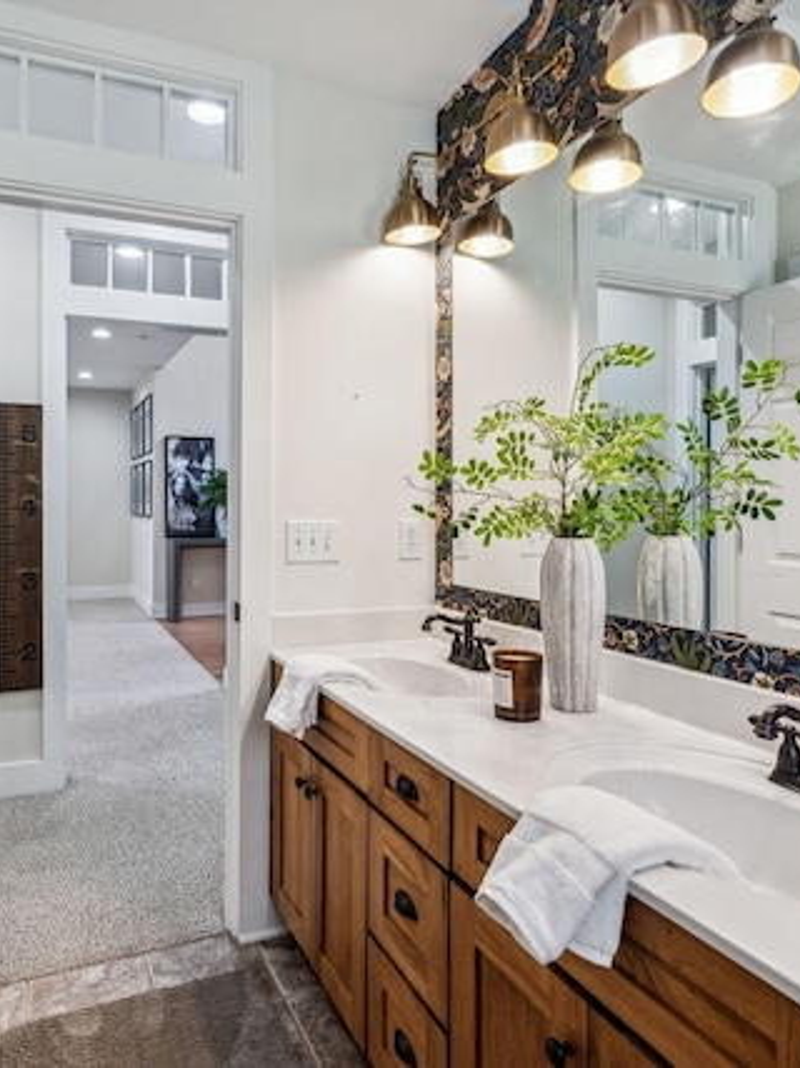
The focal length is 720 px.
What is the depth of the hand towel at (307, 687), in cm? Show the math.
Edge pixels: (267, 722), (357, 664)
Real span ≈ 25.3 cm
Apparent span = √((357 − 267)² + (722 − 664)²) = 107 px
Depth = focal length × real span ÷ apparent span = 720 × 25.3 ÷ 107 = 170.2 cm
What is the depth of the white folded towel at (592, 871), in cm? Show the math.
Edge pixels: (671, 821), (537, 962)
Real span ≈ 21.8 cm
Apparent span = √((671 − 537)² + (962 − 821)²) = 195 px
Depth = focal length × real span ÷ apparent span = 720 × 21.8 ÷ 195 = 80.5 cm
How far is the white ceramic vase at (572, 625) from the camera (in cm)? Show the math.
Edge pixels: (572, 537), (572, 713)
Real span ≈ 35.9 cm
Apparent span = 713 − 537 = 176 px
Depth = focal length × real span ÷ apparent span = 720 × 35.9 ÷ 176 = 146.9 cm
